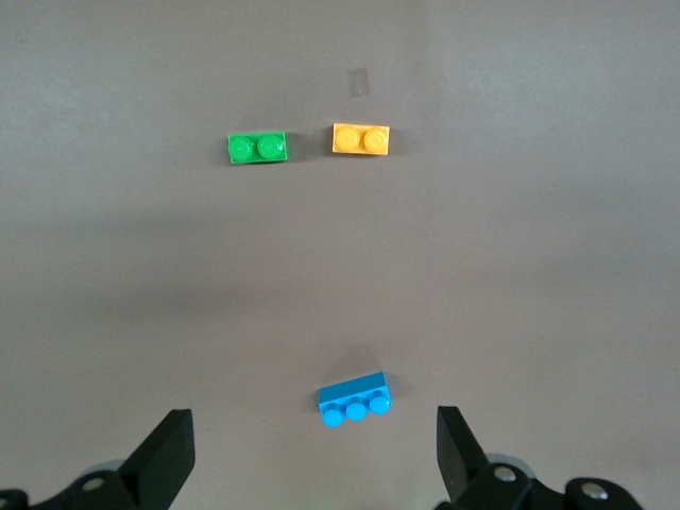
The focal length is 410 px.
### How much extra distance from the camera does the surface at x=13, y=379 have compared with the surface at x=421, y=32? No need to be exact.
0.08 m

### What's the spatial distance between the surface at x=294, y=277 and the surface at x=13, y=379? No need to be exact.
0.41 m

### Next: the surface at x=649, y=462 or the surface at x=557, y=223, which is closer to the camera?
the surface at x=557, y=223

